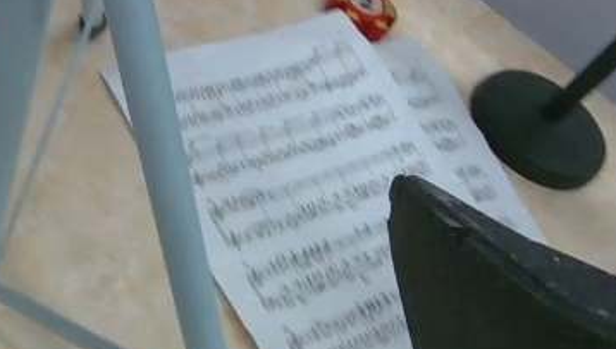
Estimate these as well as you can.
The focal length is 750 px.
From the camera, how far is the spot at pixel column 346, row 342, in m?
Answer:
0.437
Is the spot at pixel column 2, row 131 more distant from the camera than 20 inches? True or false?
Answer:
false
